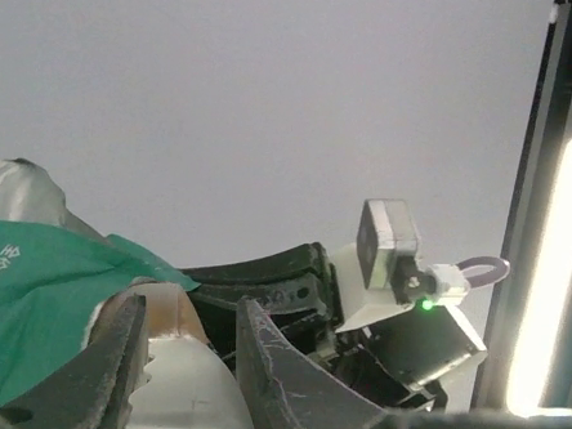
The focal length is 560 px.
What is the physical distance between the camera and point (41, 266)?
0.229 meters

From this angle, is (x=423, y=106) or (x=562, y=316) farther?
(x=562, y=316)

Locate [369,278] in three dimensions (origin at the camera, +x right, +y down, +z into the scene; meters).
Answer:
(0.045, 0.036, 0.315)

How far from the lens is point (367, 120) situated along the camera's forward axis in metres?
0.831

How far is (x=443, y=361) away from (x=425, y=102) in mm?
559

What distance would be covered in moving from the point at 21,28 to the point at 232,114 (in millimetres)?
287

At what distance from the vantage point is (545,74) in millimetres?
2408

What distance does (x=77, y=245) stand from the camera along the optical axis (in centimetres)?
24.6

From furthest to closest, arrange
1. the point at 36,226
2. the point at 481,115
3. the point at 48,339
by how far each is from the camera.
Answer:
the point at 481,115 → the point at 36,226 → the point at 48,339

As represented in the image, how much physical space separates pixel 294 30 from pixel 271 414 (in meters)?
0.730

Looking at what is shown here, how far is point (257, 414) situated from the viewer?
3.73 inches

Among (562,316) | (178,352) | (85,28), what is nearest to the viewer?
(178,352)

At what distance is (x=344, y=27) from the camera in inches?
30.59

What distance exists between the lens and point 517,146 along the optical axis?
3.055ft

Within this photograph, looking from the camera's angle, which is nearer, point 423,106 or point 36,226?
point 36,226

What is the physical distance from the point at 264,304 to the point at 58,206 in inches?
5.04

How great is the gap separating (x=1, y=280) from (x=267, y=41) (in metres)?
0.594

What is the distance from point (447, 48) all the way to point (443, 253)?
0.320 metres

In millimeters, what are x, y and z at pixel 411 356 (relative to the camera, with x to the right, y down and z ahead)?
(80, 92, 370)

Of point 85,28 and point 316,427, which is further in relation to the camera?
point 85,28

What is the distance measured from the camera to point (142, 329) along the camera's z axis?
11.5cm

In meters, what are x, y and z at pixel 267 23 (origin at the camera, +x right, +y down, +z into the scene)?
(-0.027, -0.249, 0.740)

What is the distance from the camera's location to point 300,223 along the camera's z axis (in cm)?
84.4
